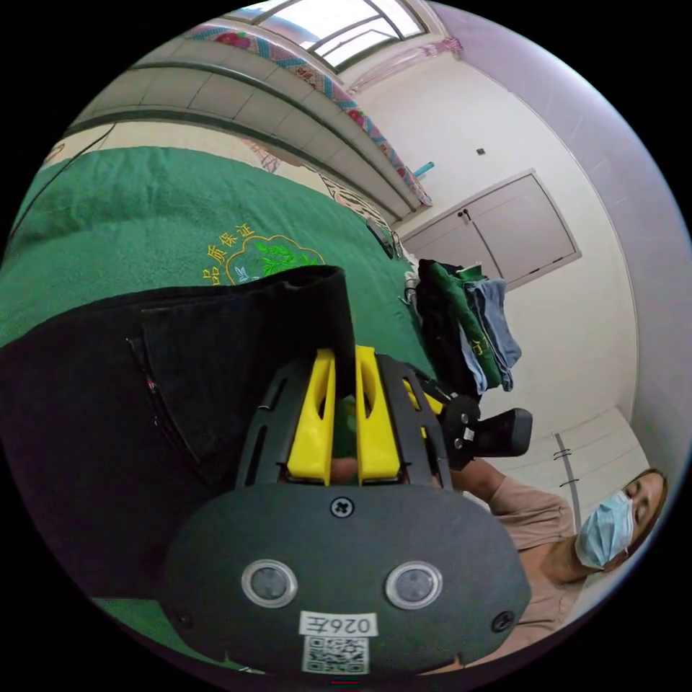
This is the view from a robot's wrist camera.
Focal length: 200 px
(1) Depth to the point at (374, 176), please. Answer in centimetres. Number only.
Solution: 114
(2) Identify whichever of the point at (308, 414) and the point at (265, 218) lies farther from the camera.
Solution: point at (265, 218)
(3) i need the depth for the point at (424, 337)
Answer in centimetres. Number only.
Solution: 65
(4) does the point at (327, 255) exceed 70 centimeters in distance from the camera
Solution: no
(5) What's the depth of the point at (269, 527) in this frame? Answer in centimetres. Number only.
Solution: 4
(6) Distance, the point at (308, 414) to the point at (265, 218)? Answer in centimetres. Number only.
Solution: 34
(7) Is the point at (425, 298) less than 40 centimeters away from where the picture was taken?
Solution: no
